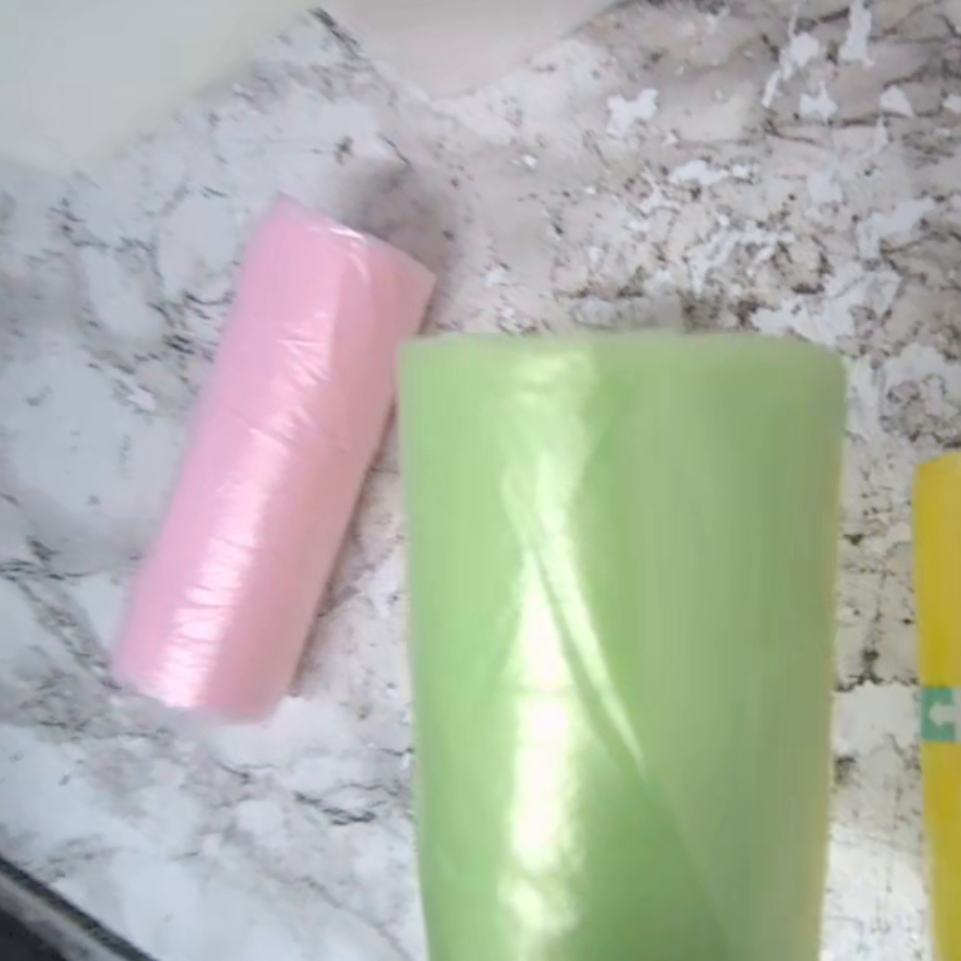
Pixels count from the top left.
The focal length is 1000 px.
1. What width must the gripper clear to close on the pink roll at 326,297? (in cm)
4.7 centimeters
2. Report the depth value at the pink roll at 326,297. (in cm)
26.4 centimeters
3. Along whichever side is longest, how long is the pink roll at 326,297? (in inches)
5.0 inches
